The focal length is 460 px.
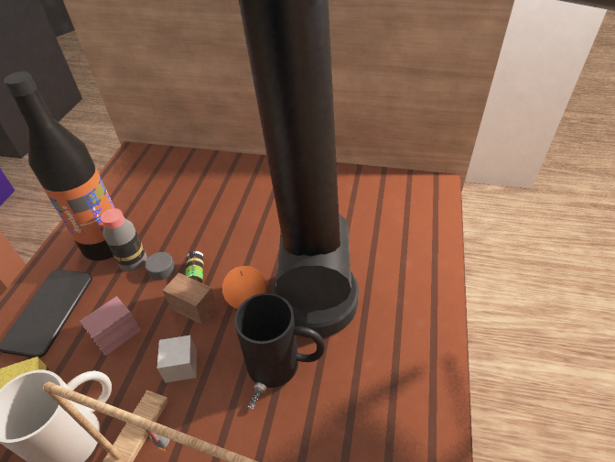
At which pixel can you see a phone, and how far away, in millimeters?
(46, 313), 678 millimeters

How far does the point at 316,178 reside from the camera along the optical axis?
0.47m

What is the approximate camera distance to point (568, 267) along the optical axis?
65.80 inches

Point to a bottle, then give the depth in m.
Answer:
(123, 240), 0.691 m

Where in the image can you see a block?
(111, 325)

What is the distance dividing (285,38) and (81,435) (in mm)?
478

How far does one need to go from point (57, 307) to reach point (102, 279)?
7.5 cm

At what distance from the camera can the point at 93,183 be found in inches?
26.52

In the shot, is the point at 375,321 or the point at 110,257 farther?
the point at 110,257

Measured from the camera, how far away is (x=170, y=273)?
0.73 metres

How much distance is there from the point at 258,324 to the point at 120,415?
242 mm

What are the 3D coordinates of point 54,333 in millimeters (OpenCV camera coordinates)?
(-357, 144, 655)

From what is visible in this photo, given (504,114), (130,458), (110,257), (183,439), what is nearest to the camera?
(183,439)

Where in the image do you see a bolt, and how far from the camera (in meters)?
(256, 394), 0.579 meters

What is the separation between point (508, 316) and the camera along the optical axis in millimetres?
1538

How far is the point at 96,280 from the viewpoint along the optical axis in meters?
0.73

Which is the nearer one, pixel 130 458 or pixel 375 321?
pixel 130 458

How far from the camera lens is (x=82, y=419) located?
45.1cm

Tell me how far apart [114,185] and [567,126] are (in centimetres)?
221.2

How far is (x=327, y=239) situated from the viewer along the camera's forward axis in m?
0.54

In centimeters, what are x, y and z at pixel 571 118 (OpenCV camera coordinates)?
(134.6, -57.2, 232.1)
